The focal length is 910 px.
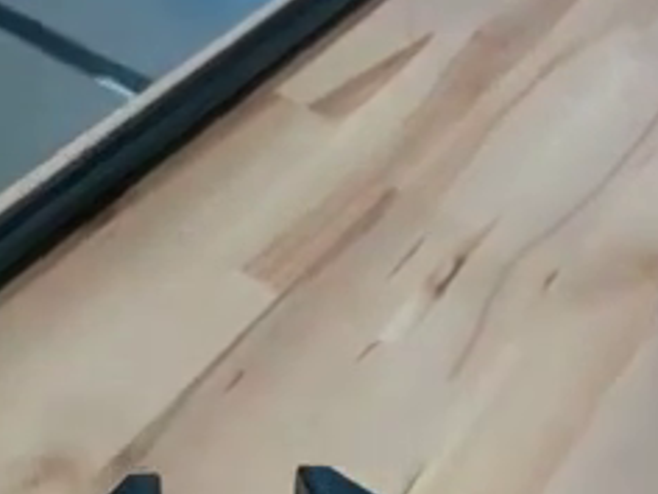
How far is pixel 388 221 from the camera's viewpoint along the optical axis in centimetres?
44.6

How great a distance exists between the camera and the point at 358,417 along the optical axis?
36.3cm

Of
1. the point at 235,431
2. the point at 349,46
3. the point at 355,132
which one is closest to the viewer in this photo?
the point at 235,431

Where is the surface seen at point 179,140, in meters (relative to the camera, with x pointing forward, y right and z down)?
(0.466, -0.077, -0.054)

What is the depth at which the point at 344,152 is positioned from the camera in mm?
480

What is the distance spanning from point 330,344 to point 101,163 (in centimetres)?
14.4

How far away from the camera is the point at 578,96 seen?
0.537m

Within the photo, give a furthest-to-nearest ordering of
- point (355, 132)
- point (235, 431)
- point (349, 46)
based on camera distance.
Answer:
point (349, 46) → point (355, 132) → point (235, 431)

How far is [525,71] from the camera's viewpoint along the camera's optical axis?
0.549 metres

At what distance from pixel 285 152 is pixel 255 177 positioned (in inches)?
1.02

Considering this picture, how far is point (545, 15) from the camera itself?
1.944ft

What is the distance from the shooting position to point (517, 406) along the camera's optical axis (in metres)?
0.379

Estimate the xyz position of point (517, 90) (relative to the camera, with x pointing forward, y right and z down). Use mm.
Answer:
(535, 98, -83)

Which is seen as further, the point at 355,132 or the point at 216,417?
the point at 355,132

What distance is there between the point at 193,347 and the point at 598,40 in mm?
331

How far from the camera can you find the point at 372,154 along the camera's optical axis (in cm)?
48.1

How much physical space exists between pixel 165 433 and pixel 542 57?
1.089 feet

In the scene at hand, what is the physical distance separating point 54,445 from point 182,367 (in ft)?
0.208

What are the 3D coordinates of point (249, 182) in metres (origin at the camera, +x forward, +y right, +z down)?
(0.453, -0.040, -0.031)

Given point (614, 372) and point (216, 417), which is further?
point (614, 372)

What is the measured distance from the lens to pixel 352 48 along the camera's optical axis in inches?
21.53

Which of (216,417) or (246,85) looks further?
(246,85)

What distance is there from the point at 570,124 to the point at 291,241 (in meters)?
0.178
